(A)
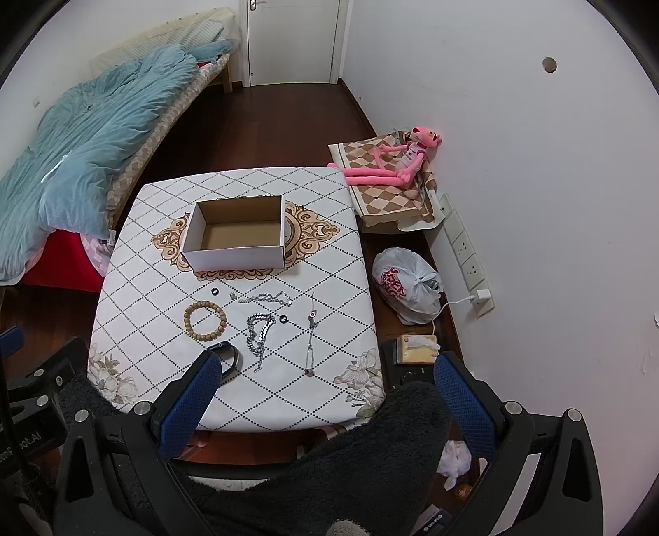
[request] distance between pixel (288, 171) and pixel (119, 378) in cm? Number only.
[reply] 59.7
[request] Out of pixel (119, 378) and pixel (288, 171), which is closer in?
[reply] pixel (119, 378)
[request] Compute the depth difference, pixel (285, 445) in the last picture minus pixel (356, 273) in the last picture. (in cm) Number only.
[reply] 20.4
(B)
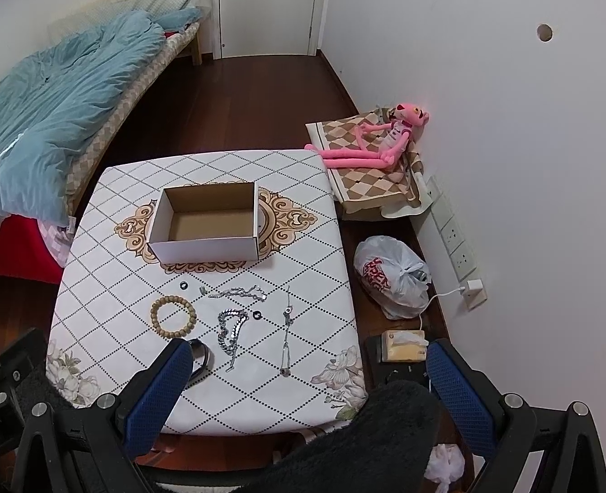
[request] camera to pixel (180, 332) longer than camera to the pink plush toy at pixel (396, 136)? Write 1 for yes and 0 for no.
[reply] 0
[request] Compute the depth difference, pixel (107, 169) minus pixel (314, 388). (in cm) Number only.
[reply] 21.8
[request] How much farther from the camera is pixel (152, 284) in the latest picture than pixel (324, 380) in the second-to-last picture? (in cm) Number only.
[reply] 5.6
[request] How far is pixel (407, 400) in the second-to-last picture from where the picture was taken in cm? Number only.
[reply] 35.6
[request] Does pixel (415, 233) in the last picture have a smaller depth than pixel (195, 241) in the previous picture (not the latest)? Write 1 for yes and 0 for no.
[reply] 0
